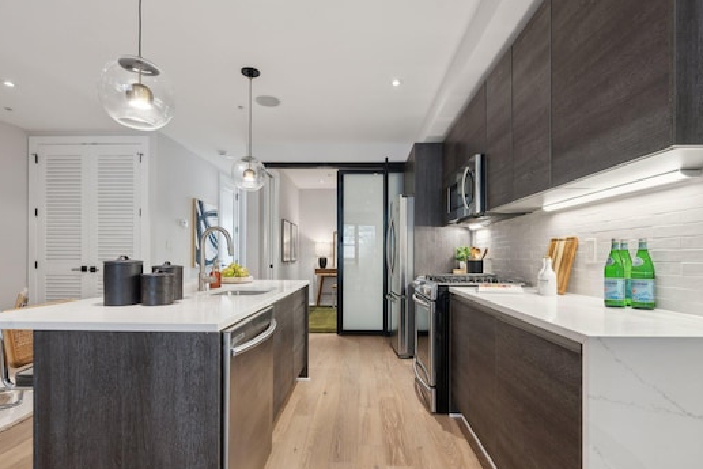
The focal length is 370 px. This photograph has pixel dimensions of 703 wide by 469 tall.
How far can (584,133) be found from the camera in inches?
58.7

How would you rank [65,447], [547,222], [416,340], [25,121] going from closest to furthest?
[65,447], [547,222], [416,340], [25,121]

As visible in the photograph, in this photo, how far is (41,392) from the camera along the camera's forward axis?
121 centimetres

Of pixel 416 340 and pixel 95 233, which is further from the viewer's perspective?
pixel 95 233

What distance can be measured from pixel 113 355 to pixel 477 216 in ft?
8.30

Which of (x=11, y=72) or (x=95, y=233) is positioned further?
(x=95, y=233)

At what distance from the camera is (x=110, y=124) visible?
14.7ft

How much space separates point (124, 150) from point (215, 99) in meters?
1.79

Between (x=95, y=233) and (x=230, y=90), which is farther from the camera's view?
(x=95, y=233)

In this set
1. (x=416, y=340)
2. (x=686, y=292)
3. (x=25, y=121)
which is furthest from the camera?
(x=25, y=121)

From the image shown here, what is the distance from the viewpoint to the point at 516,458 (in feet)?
4.83

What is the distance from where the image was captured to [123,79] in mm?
1799

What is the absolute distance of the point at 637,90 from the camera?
47.5 inches

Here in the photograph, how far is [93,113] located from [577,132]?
458cm

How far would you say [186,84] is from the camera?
3.38 m

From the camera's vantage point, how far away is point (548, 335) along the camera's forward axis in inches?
49.0

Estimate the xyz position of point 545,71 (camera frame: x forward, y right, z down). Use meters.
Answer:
(1.80, 0.91, -0.75)

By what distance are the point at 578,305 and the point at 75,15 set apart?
10.8ft

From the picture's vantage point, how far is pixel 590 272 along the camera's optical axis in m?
2.00

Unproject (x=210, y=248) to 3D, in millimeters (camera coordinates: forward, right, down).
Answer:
(6125, -2317, 240)

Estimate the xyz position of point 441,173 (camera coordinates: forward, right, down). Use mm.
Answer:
(4238, 1005, -671)

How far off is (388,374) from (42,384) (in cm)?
271

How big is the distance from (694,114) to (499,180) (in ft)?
4.34
